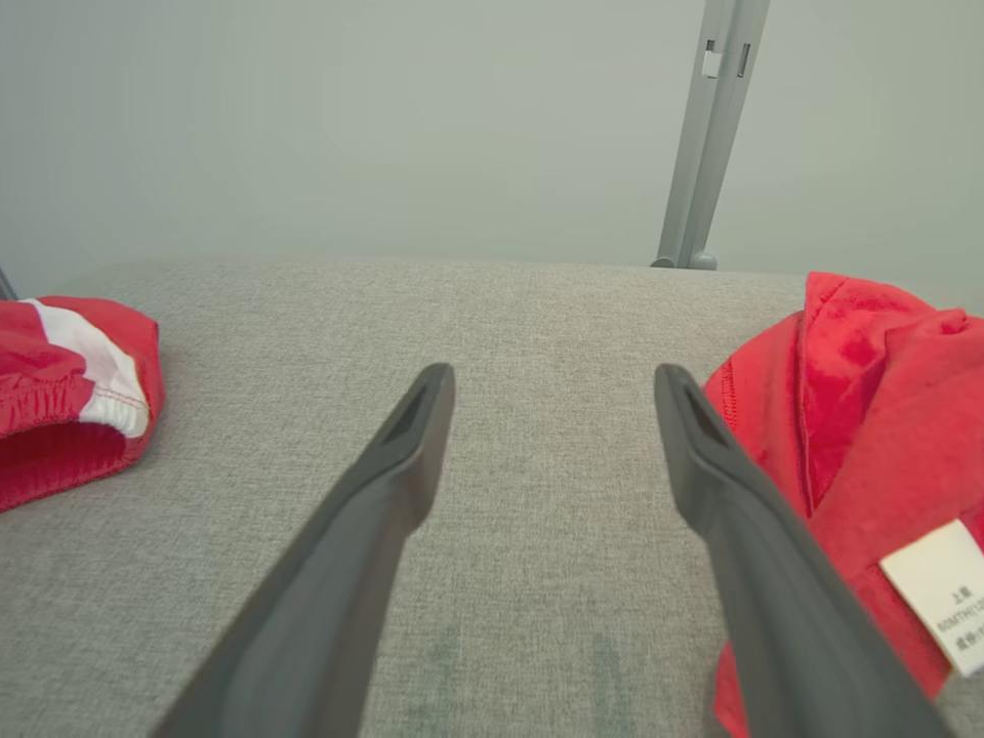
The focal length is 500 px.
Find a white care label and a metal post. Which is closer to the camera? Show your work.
White care label: pixel (937, 570), depth: about 12.9 cm
Metal post: pixel (700, 145), depth: about 61.7 cm
Comparison: 12.9 < 61.7
Closer: white care label
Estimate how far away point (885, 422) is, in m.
0.149
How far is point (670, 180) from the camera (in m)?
0.638
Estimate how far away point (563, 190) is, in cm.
64.5
